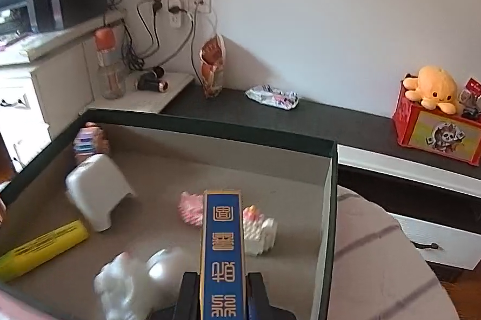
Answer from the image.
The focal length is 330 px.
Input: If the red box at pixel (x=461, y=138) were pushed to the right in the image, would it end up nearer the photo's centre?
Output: no
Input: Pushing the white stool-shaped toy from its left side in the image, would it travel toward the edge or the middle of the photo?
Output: the middle
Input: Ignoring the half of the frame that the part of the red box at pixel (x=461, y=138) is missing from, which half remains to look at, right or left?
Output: right
